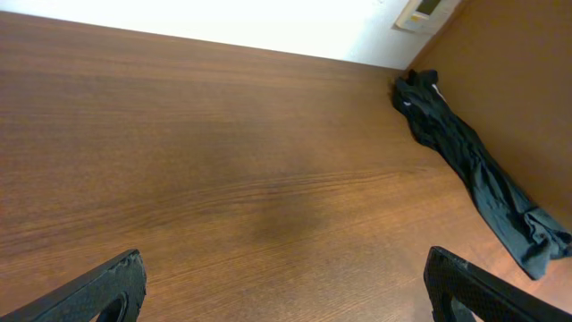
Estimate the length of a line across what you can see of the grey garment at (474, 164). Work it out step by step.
True size ≈ 61.8 cm
Opposite edges: (404, 79), (552, 258)
Size in the image = √((552 − 404)² + (258 − 79)²) = 232 px
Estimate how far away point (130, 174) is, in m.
0.365
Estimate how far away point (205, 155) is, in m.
0.434
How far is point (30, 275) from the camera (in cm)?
26.1
